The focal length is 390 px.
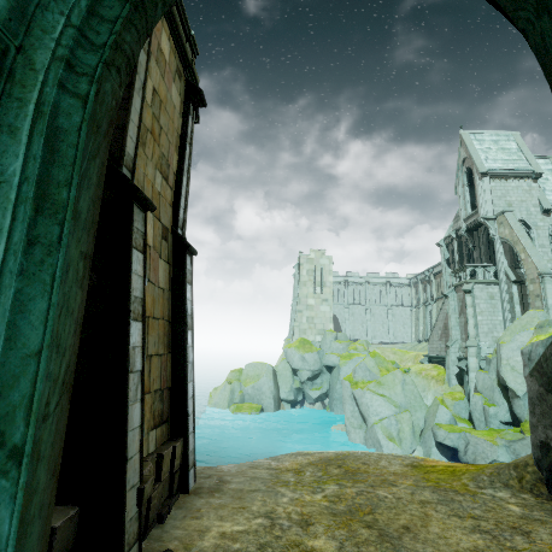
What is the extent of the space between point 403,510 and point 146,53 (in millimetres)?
11184

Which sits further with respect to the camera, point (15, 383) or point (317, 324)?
point (317, 324)

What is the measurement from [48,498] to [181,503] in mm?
8942

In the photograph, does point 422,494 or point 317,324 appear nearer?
point 422,494

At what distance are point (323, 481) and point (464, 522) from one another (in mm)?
3370

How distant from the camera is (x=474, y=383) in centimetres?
3116

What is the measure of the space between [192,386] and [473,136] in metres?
37.8

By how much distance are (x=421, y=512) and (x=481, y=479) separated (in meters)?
2.81

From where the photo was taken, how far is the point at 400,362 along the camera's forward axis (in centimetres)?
4828

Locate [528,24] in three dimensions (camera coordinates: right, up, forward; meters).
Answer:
(0.73, 0.73, 1.08)

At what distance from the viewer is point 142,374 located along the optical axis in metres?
6.53

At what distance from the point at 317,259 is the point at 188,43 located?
155 ft

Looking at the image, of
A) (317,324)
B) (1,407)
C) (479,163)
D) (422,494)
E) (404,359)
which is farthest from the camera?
(317,324)

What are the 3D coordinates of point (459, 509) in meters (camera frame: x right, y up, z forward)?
(4.09, -5.15, 9.18)

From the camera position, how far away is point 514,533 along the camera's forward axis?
801cm

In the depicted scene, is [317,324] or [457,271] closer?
[457,271]

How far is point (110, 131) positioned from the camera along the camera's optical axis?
3.48ft

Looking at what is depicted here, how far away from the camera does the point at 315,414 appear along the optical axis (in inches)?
1884

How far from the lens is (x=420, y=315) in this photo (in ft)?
210

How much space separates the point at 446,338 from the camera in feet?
126

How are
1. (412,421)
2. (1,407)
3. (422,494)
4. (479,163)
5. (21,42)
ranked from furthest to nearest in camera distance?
(479,163) > (412,421) > (422,494) > (21,42) > (1,407)

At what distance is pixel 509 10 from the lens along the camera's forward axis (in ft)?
3.64

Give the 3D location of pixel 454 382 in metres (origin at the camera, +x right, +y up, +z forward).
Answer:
(15.22, -8.92, 34.14)
